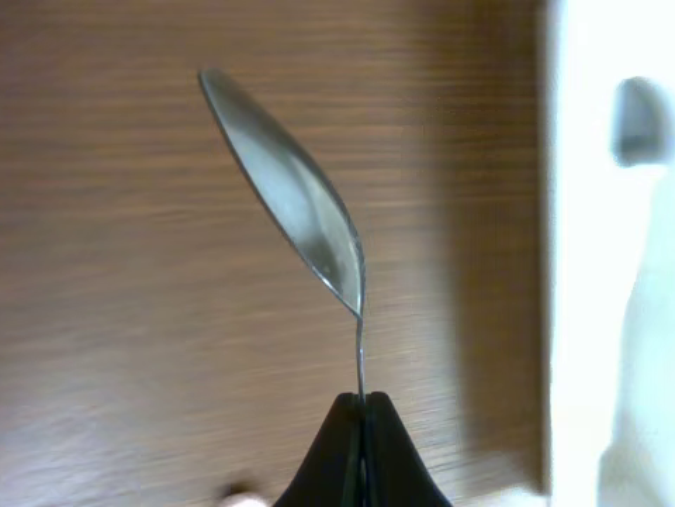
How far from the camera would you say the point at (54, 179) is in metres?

Roughly 0.173 m from the viewpoint.

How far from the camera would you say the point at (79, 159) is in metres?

Roughly 0.172 m from the viewpoint.

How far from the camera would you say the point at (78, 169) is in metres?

Roughly 0.173 m from the viewpoint.

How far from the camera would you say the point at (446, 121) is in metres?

Roughly 0.189 m from the viewpoint.

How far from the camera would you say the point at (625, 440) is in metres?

Roughly 0.256 m from the viewpoint.

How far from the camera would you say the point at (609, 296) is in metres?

Roughly 0.228 m from the viewpoint.

